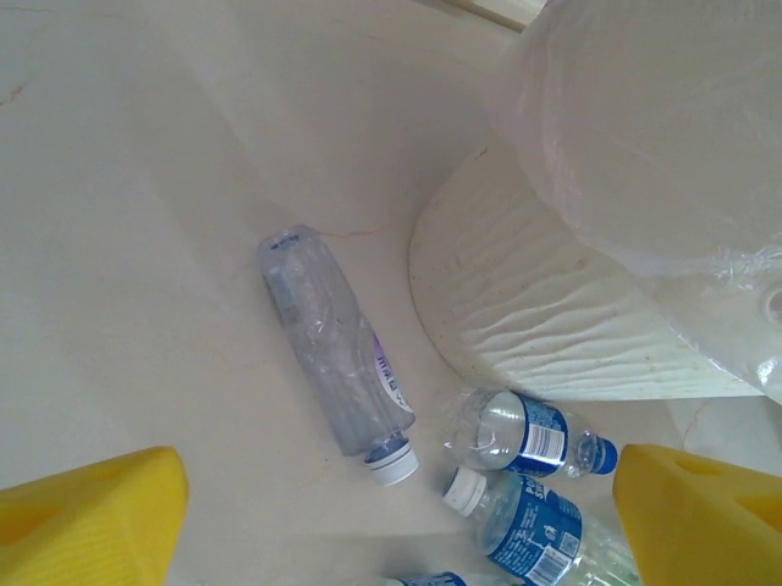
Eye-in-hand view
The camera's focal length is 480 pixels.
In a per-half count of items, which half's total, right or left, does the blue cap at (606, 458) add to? right
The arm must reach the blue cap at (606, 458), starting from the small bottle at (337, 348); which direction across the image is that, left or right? right
